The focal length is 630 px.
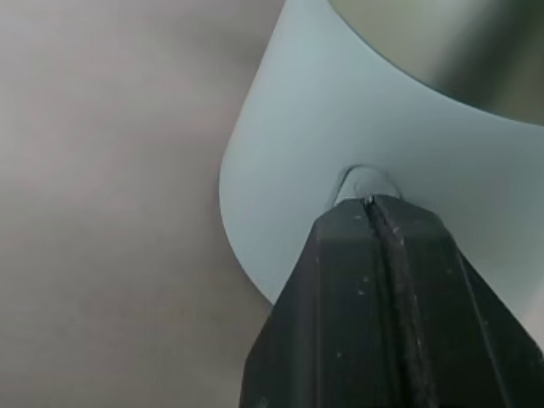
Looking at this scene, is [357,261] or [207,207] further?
[207,207]

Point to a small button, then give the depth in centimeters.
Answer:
(368,184), 10.5 centimeters

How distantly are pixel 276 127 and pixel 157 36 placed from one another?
77 millimetres

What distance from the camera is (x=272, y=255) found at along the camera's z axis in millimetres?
125

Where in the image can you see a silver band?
(496, 20)

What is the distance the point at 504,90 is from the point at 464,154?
0.012 metres

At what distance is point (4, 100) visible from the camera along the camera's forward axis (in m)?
0.154

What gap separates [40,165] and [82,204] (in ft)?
0.047

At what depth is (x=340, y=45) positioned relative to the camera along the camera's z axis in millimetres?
99

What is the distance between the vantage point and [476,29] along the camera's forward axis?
8.4 centimetres

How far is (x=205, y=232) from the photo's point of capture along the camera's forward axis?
13.7cm

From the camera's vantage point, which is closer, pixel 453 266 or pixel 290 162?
pixel 453 266

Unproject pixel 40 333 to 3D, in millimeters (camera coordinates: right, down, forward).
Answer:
(-41, 23, 119)

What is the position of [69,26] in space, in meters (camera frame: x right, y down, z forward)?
(-0.054, -0.048, 0.174)

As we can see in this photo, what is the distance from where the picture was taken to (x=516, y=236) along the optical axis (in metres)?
0.106

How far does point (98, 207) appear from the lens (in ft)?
0.452

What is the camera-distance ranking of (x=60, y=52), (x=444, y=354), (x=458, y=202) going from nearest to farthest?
(x=444, y=354) < (x=458, y=202) < (x=60, y=52)

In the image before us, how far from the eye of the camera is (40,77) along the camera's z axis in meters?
0.160

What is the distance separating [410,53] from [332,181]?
28mm
